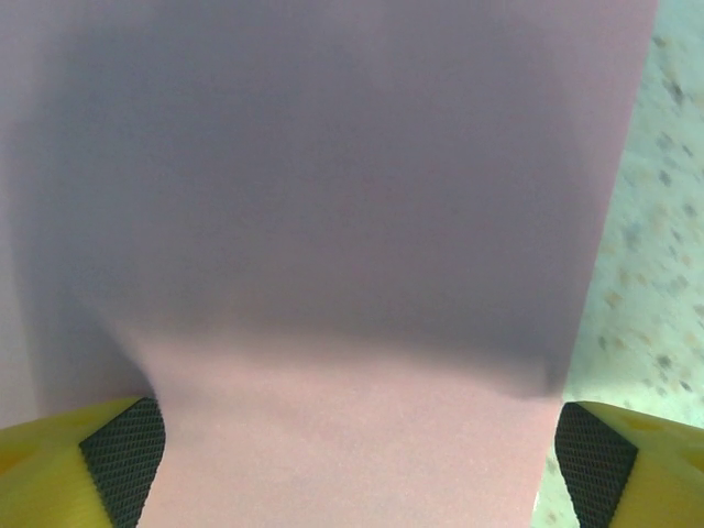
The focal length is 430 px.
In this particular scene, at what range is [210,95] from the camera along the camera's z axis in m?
0.080

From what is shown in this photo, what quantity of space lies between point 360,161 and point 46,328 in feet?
0.246

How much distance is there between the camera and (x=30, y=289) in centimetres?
8.8

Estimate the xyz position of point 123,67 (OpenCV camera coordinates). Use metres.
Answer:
(-0.042, -0.036, 0.078)

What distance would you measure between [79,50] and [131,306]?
50mm

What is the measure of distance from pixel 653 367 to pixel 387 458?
0.066m

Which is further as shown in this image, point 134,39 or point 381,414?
point 381,414

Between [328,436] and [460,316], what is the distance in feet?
0.135

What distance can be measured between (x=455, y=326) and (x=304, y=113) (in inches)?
2.14

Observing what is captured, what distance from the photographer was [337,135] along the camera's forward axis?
8.3 centimetres

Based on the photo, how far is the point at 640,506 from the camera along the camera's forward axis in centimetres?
6.7

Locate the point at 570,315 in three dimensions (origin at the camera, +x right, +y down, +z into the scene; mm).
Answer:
(48, 11, 94)

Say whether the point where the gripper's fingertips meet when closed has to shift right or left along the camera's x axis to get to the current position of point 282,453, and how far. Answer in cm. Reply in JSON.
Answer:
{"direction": "left", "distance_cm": 1.8}

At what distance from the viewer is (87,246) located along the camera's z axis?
0.283 ft

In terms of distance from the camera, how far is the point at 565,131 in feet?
0.278

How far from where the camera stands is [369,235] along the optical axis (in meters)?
0.088

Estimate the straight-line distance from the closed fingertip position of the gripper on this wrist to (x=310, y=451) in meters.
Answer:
0.016

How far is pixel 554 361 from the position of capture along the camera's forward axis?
0.097 m

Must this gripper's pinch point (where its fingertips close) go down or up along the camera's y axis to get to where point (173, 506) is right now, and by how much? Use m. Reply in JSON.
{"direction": "down", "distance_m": 0.024}

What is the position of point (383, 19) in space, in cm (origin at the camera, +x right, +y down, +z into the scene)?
(0.6, -4.5, 7.8)

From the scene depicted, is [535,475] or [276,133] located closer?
[276,133]

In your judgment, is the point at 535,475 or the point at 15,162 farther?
the point at 535,475

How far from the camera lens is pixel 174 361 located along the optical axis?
0.306 feet

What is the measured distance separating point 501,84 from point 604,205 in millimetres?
34

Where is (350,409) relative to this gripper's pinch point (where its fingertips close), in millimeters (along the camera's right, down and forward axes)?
(-2, -1, 4)
